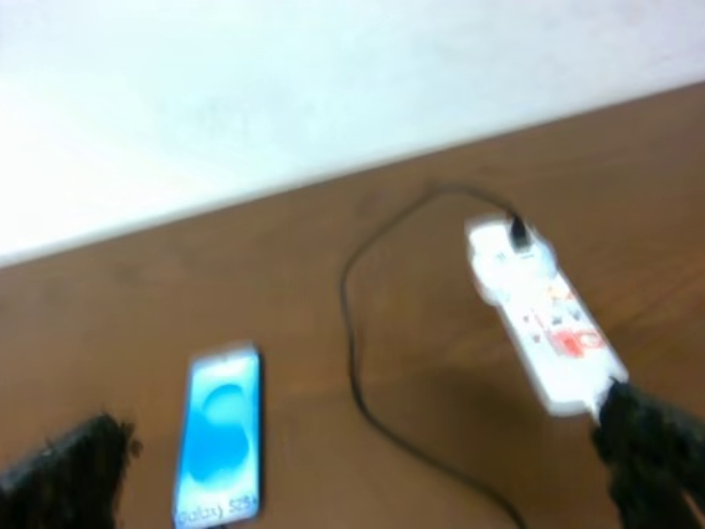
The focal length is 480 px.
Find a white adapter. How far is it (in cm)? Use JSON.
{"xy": [573, 366], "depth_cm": 36.2}
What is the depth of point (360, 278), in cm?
51.6
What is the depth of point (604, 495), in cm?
32.0
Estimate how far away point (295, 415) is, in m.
0.417
